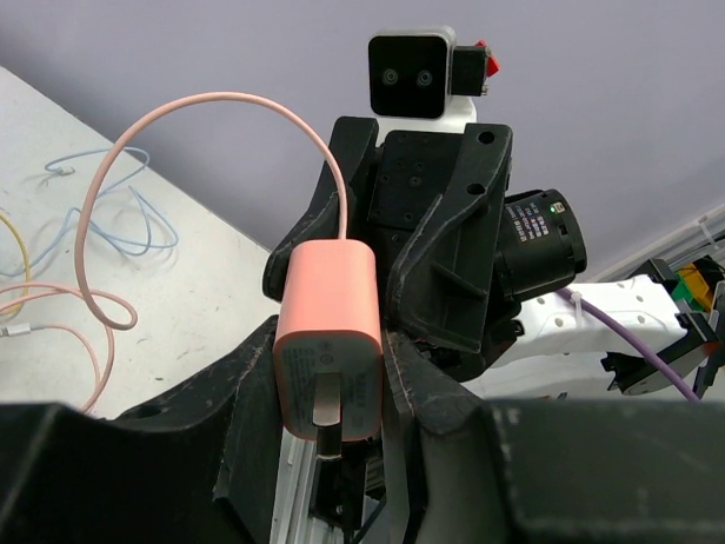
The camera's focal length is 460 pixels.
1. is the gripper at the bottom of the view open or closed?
it's closed around a pink charger.
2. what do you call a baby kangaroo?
a joey
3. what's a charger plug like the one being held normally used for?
it's used to power or charge devices from a wall socket.
4. ok so the spot seen at <327, 309> and pixel <233, 226>, which one is further away from the camera in this shot
Use a full sentence.
Seen from the camera, of the spot seen at <327, 309> and pixel <233, 226> the further one is pixel <233, 226>.
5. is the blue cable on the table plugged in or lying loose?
lying loose
